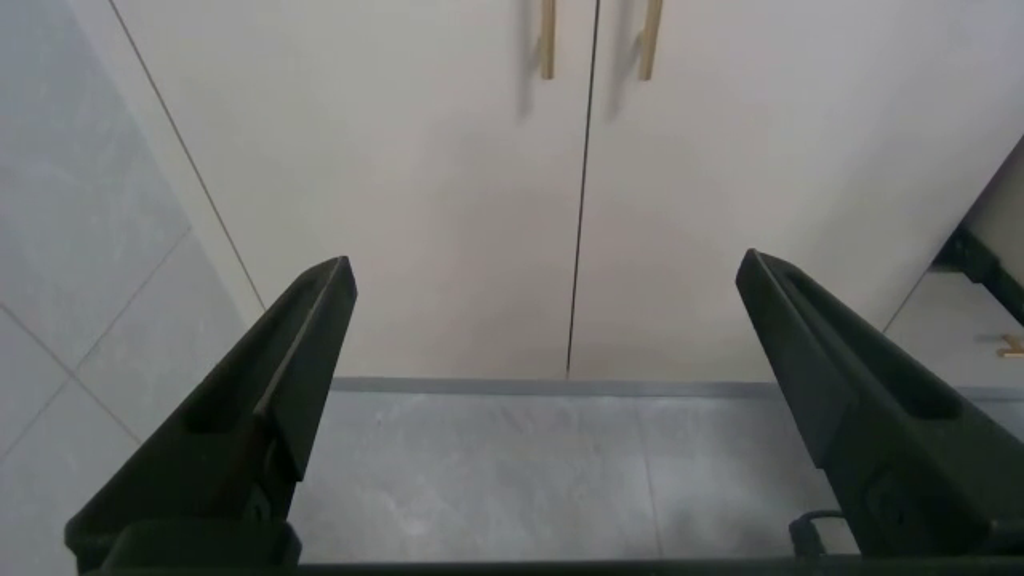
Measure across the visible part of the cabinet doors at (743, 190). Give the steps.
Actual size ≈ 40.4 cm
Edge pixels: (588, 190), (983, 190)
Size in pixels = 983 − 588 = 395 px
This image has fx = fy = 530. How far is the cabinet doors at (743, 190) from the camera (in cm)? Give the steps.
Depth = focal length × actual size / size in pixels = 530 × 40.4 / 395 = 54.2 cm
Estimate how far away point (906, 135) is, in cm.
48.9
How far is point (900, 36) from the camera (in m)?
0.427
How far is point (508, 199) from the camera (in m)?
0.554
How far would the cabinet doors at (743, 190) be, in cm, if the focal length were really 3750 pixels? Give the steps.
Depth = focal length × actual size / size in pixels = 3750 × 40.4 / 395 = 383.5 cm
